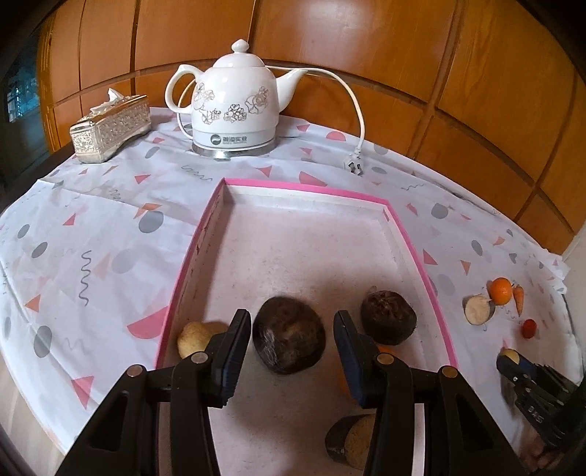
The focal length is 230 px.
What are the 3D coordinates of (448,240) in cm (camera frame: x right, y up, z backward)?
(23.2, 2.2, -27.3)

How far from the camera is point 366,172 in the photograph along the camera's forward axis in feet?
1.155

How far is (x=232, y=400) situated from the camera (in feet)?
0.360

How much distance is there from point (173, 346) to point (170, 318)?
1.7cm

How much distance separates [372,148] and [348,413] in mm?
414

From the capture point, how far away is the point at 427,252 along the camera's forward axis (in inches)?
9.49

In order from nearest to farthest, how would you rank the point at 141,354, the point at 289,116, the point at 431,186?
the point at 141,354 < the point at 431,186 < the point at 289,116

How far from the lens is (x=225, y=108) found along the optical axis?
10.03 inches

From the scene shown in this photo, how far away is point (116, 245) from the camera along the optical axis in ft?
0.568

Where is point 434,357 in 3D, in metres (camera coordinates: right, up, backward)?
(0.110, -0.077, -0.132)

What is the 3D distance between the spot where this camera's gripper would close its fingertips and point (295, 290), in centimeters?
4.1

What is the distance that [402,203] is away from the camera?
0.957 feet

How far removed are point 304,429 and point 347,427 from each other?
0.097 ft

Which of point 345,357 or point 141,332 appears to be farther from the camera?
point 141,332

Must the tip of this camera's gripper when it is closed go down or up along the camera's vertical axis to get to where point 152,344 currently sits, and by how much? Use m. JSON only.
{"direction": "down", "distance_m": 0.025}

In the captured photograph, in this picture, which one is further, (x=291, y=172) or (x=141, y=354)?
(x=291, y=172)

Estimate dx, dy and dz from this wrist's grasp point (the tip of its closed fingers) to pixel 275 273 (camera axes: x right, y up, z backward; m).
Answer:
(-0.012, 0.020, -0.048)

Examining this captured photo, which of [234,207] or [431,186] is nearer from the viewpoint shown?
[234,207]

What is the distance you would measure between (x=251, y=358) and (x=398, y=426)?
0.342 feet

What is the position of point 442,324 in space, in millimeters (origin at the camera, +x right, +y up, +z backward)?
(113, -52, -135)

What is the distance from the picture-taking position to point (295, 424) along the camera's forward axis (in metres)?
0.105

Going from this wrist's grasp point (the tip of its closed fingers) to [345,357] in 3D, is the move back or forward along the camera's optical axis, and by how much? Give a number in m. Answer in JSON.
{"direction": "back", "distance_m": 0.043}

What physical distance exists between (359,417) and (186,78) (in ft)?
2.107

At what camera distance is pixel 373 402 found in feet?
0.203

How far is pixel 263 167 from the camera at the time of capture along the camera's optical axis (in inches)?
10.97

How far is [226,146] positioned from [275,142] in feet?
0.327

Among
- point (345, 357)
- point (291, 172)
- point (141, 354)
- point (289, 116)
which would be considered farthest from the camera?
point (289, 116)
